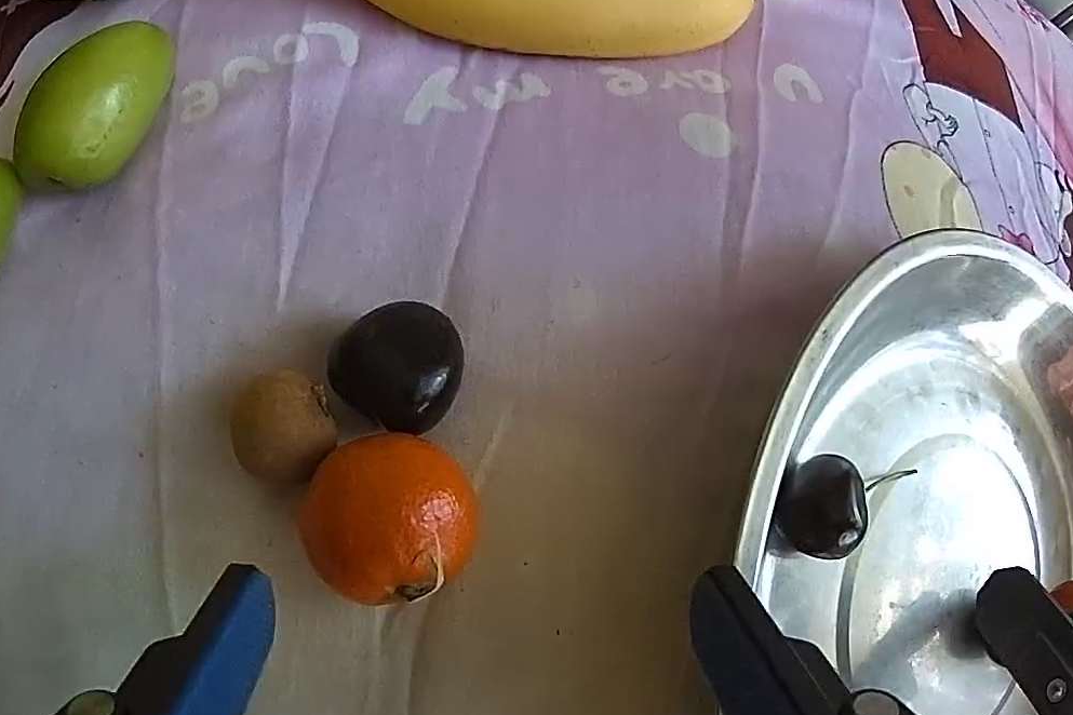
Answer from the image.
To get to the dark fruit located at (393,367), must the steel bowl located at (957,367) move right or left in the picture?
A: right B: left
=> B
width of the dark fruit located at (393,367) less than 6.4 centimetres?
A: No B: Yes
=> B
